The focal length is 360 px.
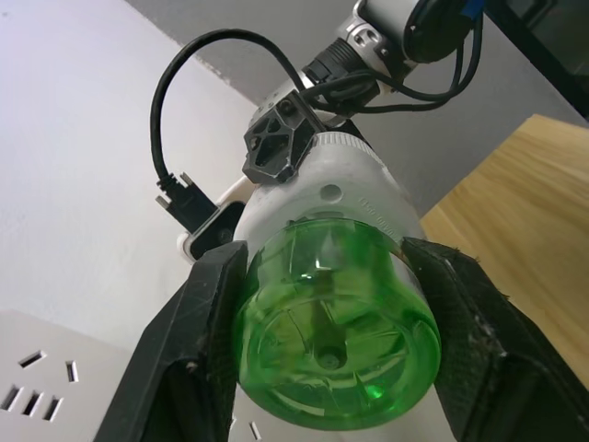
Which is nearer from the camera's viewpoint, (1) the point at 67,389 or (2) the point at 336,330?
(2) the point at 336,330

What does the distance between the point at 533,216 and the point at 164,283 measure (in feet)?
1.393

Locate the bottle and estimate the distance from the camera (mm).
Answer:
(335, 322), 72 mm

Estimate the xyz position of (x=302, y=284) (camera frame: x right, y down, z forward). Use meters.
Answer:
(0.002, 0.012, 0.069)

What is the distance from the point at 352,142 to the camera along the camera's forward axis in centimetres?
12.0

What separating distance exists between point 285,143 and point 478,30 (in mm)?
241

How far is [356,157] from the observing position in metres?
0.110

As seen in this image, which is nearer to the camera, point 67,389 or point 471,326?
point 471,326

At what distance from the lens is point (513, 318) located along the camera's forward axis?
6.4 centimetres

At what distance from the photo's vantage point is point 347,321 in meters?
0.072

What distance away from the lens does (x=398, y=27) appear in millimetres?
254

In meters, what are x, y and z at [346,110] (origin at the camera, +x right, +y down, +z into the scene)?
(0.040, -0.082, 0.275)

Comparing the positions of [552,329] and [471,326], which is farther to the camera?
[552,329]

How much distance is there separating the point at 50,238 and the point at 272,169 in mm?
171

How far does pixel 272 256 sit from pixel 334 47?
243 mm

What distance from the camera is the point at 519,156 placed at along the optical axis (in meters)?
0.495

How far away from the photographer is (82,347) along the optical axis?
0.176m

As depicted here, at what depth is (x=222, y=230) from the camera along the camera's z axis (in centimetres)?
19.2
